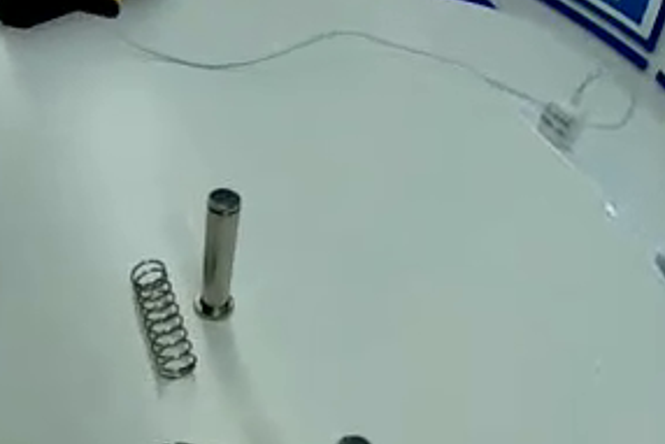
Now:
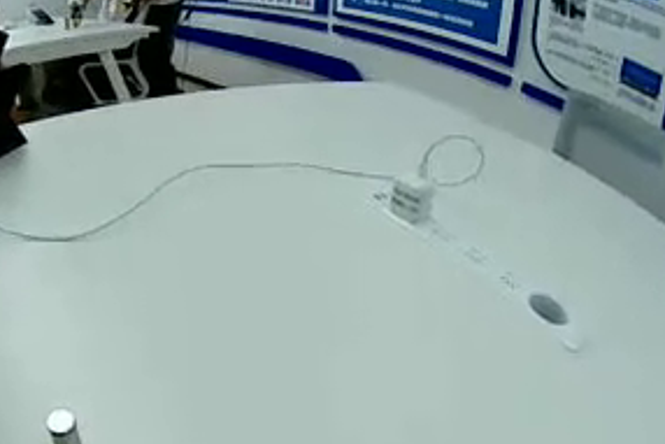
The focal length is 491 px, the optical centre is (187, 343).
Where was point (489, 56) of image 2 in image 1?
[630, 35]
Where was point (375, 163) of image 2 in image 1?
[523, 82]
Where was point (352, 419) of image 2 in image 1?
[497, 301]
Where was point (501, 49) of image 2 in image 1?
[643, 32]
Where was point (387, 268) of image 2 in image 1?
[533, 176]
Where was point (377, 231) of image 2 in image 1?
[521, 144]
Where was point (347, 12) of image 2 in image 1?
out of view
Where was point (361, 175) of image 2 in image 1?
[507, 90]
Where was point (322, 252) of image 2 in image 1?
[472, 141]
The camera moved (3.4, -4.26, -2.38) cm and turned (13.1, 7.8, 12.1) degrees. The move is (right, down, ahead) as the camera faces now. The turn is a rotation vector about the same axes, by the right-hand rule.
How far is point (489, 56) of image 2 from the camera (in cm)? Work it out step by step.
Match in image 1: (630, 35)
Lens distortion: too large to triangulate
Depth by eye: about 163.0 cm
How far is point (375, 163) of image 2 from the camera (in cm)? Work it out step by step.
Match in image 1: (523, 82)
Lens distortion: too large to triangulate
Depth by eye: about 55.4 cm
